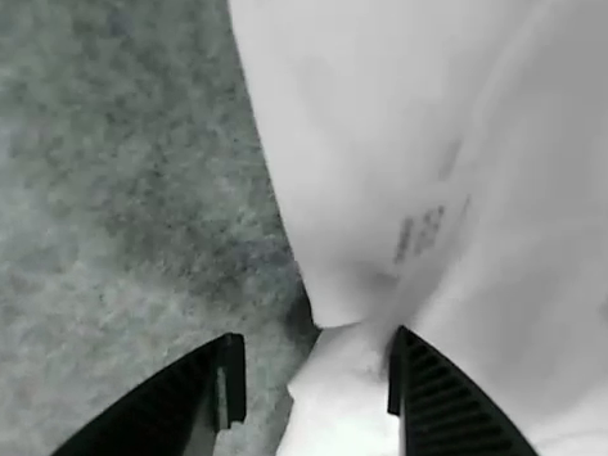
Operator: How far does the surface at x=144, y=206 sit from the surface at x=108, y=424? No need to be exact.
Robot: 5 cm
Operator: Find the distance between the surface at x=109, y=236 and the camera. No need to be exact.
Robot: 12 cm
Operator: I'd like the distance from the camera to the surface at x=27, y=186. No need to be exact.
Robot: 11 cm
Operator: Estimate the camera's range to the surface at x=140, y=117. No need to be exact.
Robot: 11 cm
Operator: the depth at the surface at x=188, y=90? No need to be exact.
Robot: 11 cm
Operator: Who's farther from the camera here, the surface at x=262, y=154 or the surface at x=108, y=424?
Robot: the surface at x=262, y=154
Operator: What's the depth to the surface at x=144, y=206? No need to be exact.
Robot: 12 cm
